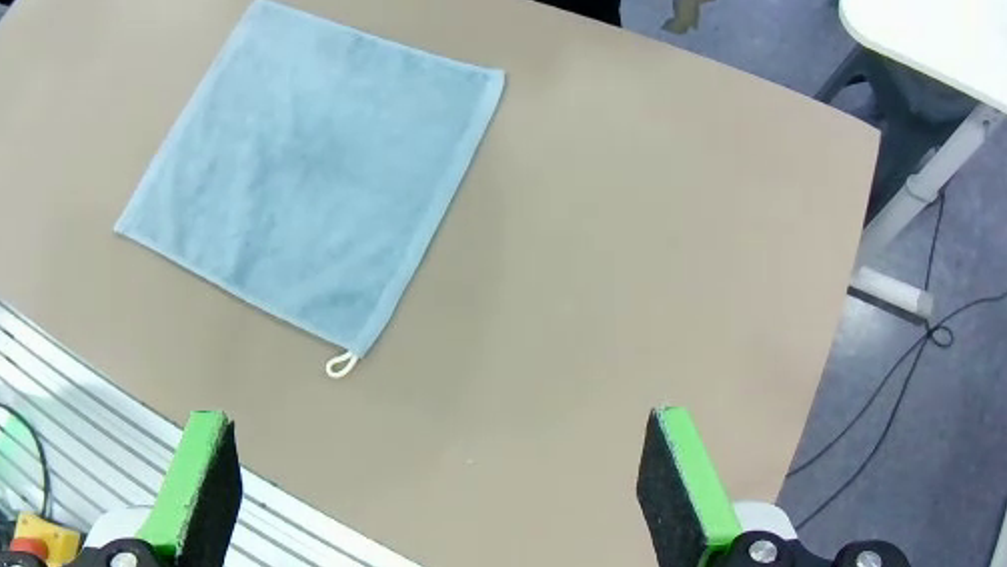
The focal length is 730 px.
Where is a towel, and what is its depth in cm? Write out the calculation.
Pixel: (305, 177)
Opposite edges: (238, 297), (384, 41)
Size in pixels = √((384 - 238)² + (297 - 41)²) = 295 px
Physical size ≈ 33.5 cm
Distance from the camera = focal length · physical size / size in pixels = 730 · 33.5 / 295 = 82.9 cm
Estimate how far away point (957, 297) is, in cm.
138.9
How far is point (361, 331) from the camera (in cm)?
70.0
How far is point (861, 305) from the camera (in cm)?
143.8
